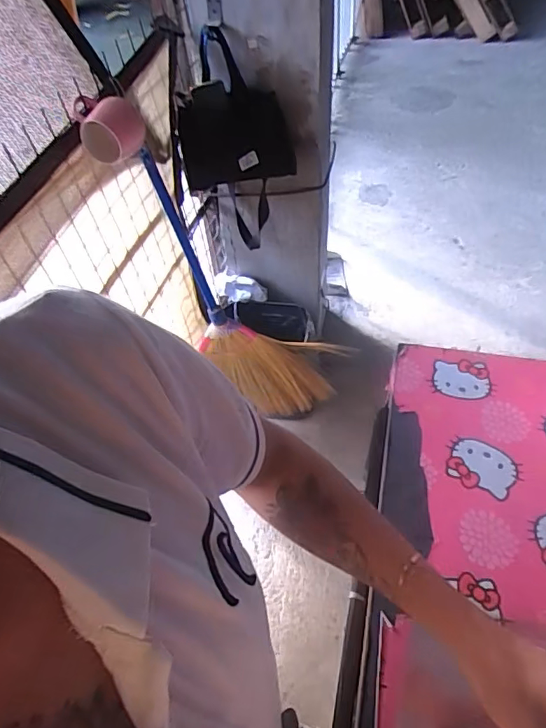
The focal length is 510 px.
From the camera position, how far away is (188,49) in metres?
1.20

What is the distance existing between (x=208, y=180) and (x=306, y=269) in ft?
1.70

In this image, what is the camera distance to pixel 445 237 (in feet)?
8.22

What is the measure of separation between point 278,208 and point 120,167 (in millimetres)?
559

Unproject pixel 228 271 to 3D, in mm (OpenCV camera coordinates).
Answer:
(-145, -302, 1669)

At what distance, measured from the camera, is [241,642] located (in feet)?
0.88

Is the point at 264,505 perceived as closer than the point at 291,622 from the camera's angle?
Yes

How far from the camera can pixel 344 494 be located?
1.491 ft

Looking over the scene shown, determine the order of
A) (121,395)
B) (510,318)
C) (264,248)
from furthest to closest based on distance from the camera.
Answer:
1. (510,318)
2. (264,248)
3. (121,395)

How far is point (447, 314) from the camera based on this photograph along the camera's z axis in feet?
7.29

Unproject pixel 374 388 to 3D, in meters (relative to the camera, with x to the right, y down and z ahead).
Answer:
(0.367, 0.090, 1.858)

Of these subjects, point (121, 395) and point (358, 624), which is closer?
point (121, 395)

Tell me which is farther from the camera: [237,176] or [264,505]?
[237,176]

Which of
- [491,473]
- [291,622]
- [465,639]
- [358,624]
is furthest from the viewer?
[291,622]

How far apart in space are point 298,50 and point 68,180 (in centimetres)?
63.3

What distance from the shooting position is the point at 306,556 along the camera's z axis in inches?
58.67

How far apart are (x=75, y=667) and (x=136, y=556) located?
1.79 inches

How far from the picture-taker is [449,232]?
2.55m

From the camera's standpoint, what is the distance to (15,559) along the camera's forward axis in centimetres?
18.3

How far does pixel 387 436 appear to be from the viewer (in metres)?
0.68

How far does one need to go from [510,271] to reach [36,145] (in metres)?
2.06

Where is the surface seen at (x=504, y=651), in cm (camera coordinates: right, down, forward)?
(17.0, 21.1, 37.7)

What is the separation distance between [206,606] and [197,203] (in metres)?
1.34
